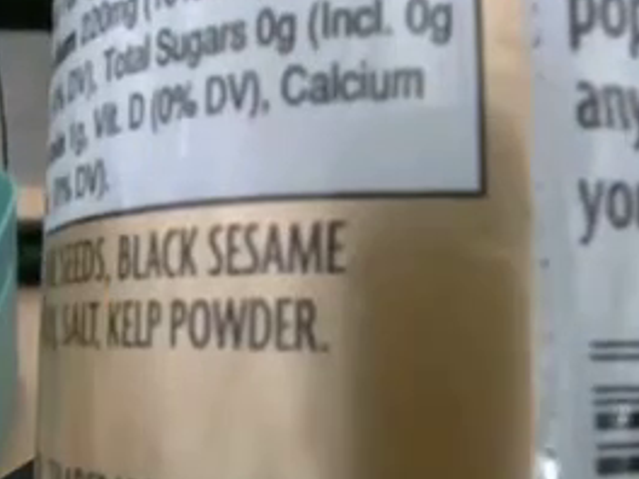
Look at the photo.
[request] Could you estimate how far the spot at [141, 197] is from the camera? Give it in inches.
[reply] Its depth is about 2.2 inches.
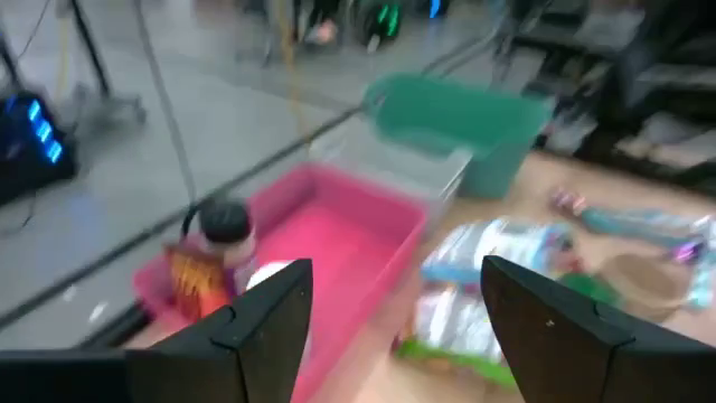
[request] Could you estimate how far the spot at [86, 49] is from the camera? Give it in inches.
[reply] Its depth is about 96.6 inches.
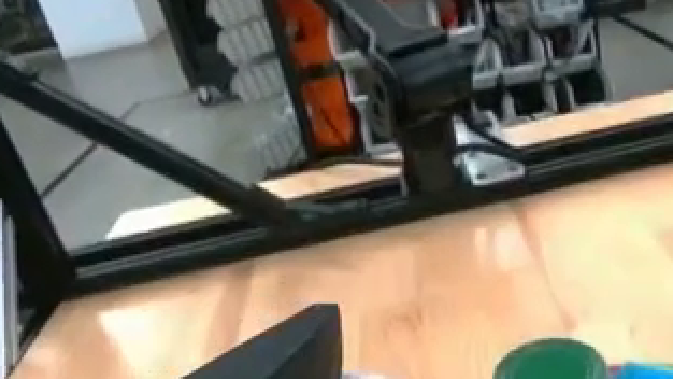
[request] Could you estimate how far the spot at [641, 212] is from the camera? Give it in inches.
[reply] Its depth is about 21.4 inches.
